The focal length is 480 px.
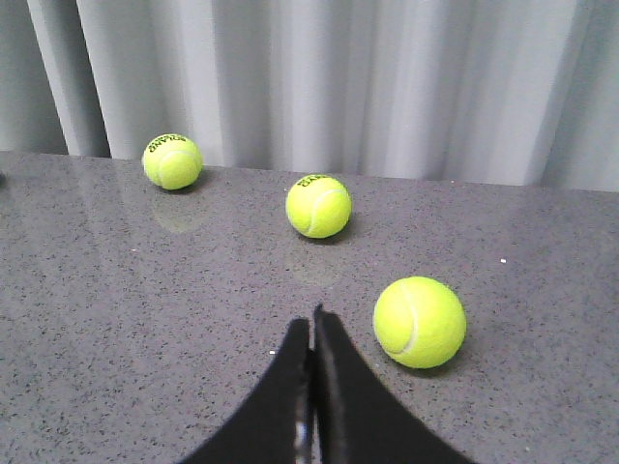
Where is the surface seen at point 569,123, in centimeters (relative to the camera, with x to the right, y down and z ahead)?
(33.6, -12.5, 61.6)

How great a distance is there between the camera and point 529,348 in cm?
38.2

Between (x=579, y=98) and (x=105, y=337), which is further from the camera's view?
(x=579, y=98)

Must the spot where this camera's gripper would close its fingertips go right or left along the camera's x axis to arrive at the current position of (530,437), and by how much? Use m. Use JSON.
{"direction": "right", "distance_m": 0.144}

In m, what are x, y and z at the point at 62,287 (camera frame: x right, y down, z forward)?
(-0.221, 0.061, 0.435)

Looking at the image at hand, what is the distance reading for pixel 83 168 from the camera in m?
0.638

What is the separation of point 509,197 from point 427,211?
114mm

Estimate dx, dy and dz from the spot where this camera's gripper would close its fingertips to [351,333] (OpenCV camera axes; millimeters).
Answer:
(34, 61, 274)

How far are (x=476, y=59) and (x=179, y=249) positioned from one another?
416 mm

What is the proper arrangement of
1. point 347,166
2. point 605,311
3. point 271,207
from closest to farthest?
point 605,311
point 271,207
point 347,166

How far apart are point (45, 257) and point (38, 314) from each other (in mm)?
85

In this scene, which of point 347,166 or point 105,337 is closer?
point 105,337

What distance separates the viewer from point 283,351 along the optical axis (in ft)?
0.310

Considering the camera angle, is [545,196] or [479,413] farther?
[545,196]

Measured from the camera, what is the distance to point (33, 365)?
35.9cm

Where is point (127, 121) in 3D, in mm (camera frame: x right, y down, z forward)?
(-240, -133, 641)

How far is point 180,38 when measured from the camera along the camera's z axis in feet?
1.907

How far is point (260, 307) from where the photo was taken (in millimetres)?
415

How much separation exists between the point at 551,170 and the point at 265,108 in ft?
1.302

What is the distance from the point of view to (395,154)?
2.080 ft

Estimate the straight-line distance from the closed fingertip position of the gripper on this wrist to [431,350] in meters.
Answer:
0.240

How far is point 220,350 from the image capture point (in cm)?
37.3

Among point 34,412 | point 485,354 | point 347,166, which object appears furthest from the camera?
point 347,166

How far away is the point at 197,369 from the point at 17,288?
201 mm

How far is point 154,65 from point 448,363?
50.4 cm

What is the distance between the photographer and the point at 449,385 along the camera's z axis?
350 millimetres

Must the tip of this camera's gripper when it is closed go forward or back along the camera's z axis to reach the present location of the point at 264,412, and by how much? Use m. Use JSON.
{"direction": "back", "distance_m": 0.042}
